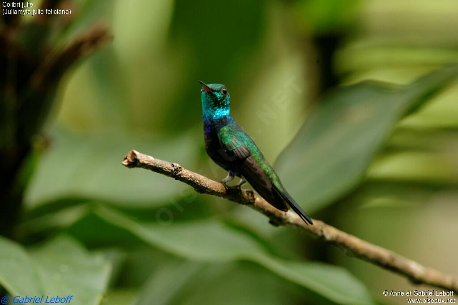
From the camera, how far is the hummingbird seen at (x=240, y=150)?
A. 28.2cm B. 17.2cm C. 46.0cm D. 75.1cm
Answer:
A
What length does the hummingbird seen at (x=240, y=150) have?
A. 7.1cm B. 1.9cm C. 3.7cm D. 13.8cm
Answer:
A
